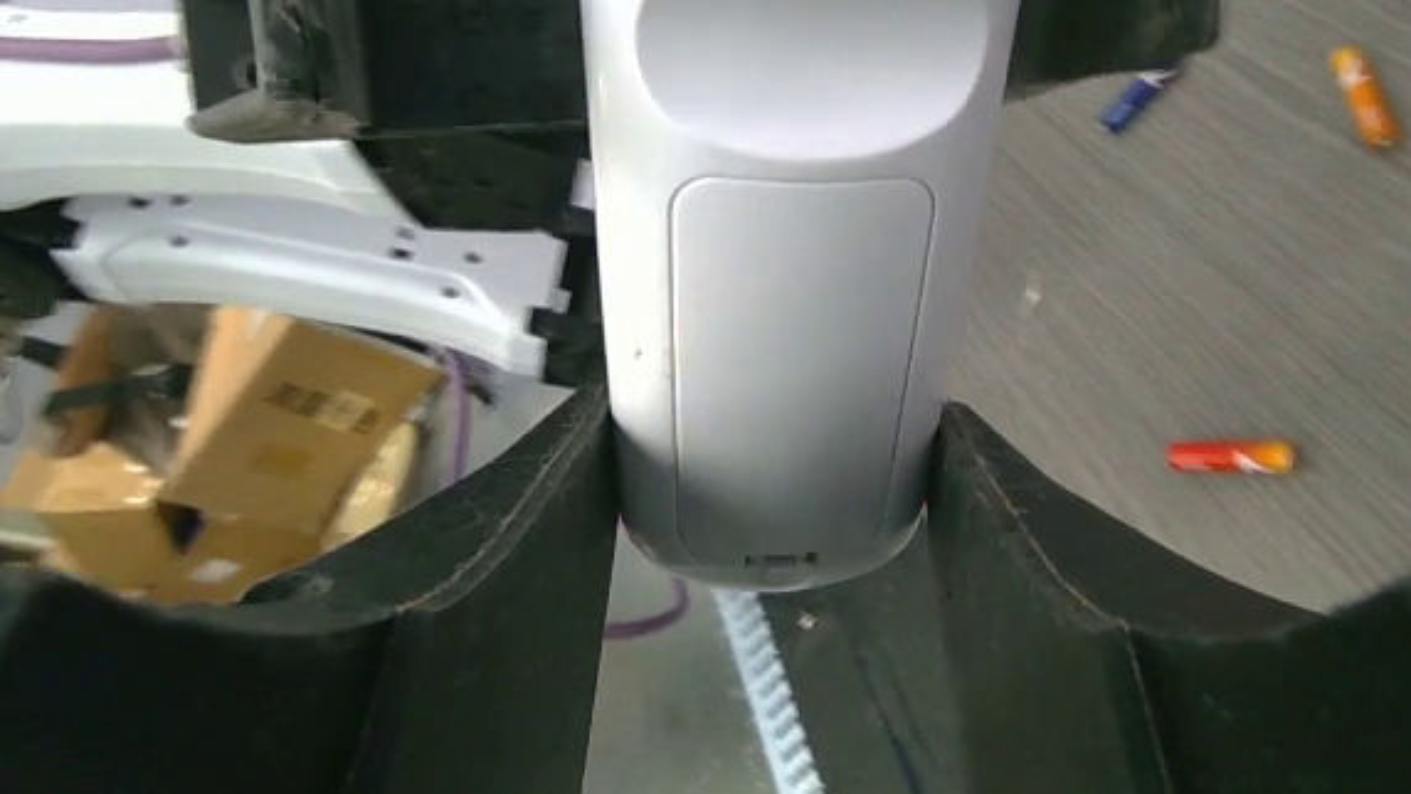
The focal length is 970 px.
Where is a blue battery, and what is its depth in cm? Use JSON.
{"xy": [1138, 97], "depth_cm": 41.4}
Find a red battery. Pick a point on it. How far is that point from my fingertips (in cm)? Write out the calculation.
Where the fingertips would meet: at (774, 412), depth ≈ 14.9 cm
Red battery: at (1269, 457), depth ≈ 31.7 cm
Forward = object depth - fingertip depth = 31.7 - 14.9 = 16.8 cm
Right of the fingertips ≈ 16.0 cm
Down from the fingertips ≈ 3.6 cm
Total distance = √(forward² + right² + down²) = √(16.8² + 16.0² + 3.6²) = 23.5 cm
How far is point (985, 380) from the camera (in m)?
0.427
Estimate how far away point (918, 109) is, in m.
0.098
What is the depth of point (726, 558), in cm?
12.9
